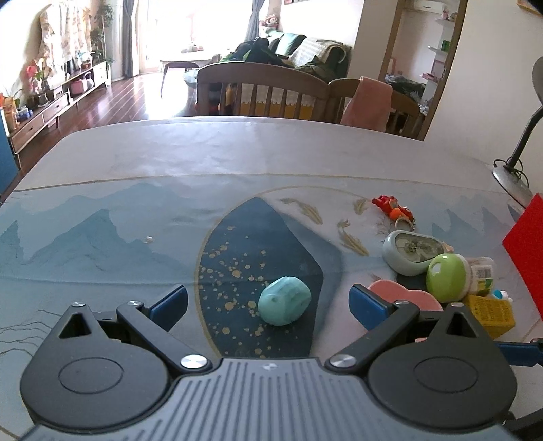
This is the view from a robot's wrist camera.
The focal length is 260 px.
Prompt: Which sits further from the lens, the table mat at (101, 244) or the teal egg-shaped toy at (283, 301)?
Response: table mat

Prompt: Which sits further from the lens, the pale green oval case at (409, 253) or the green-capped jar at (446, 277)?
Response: pale green oval case

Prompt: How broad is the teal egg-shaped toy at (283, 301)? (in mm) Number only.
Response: 38

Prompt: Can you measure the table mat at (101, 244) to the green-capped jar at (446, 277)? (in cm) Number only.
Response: 29.8

